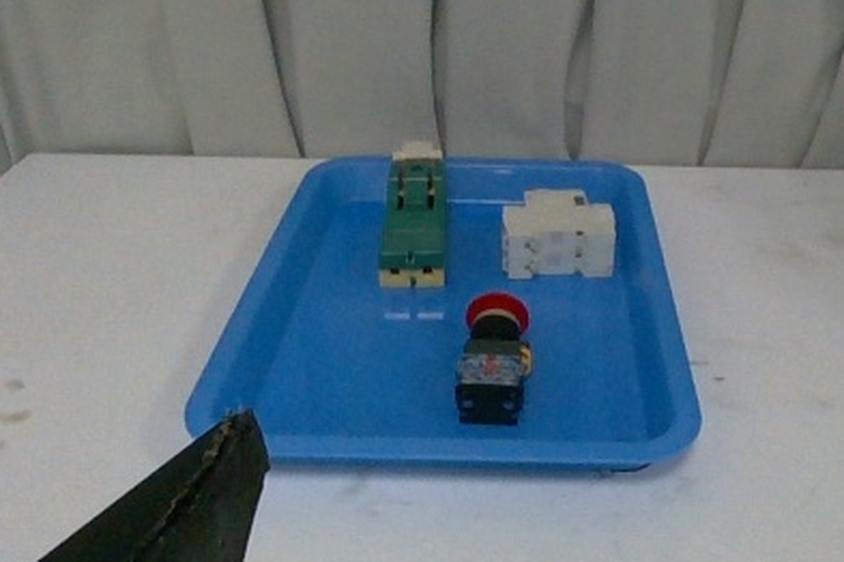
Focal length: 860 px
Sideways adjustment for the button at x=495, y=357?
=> left: 2.1 centimetres
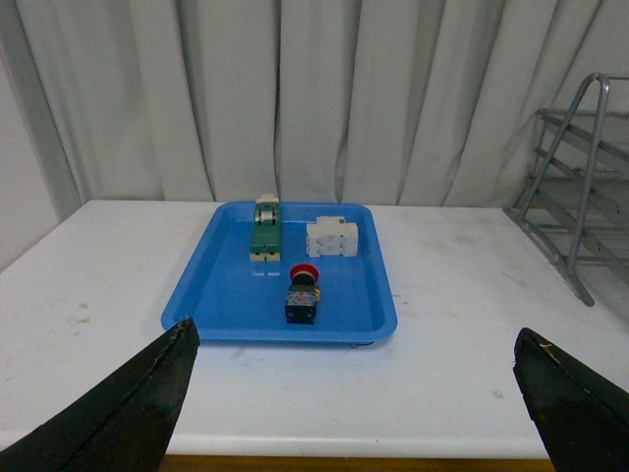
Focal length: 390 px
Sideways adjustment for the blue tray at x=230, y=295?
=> left: 11.8 centimetres
